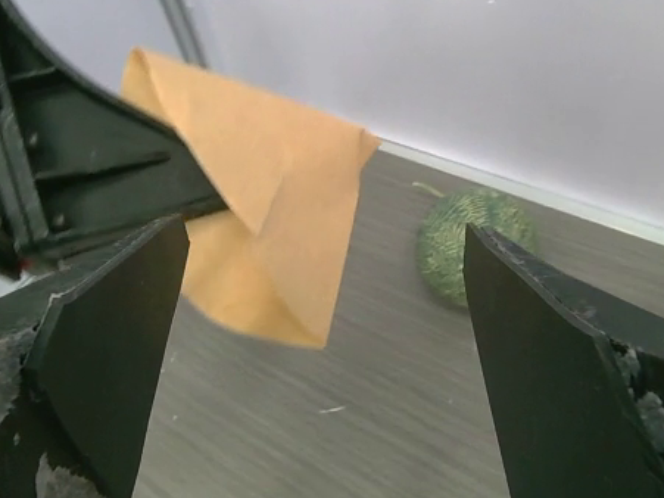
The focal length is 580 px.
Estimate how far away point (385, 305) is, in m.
0.623
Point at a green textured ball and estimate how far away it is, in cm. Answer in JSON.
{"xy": [482, 207], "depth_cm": 54.4}
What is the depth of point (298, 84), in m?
0.846
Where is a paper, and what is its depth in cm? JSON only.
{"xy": [281, 161], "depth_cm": 20.2}
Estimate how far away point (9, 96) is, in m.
0.188
